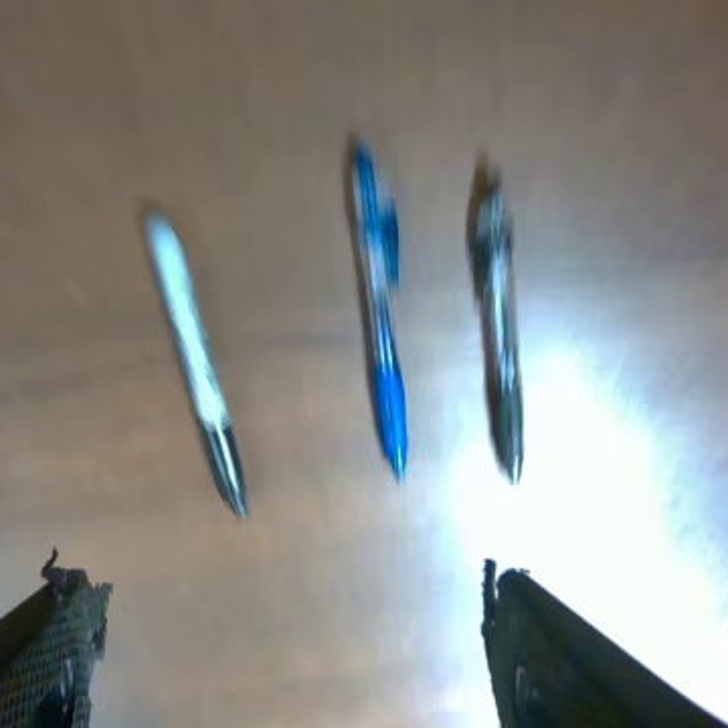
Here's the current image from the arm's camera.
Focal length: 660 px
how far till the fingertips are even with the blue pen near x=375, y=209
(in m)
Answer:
Something like 0.192 meters.
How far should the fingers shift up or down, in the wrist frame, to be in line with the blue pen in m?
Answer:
Should be 0.018 meters up.
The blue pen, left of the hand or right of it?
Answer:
The blue pen? right.
